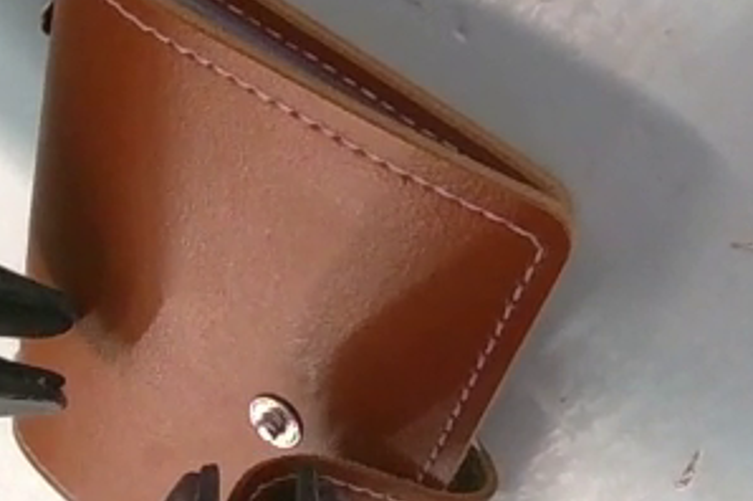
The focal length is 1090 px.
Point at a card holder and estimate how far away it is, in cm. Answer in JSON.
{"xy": [299, 241], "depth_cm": 13.5}
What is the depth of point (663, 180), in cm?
12.4
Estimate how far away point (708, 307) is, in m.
0.129
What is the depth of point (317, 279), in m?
0.137
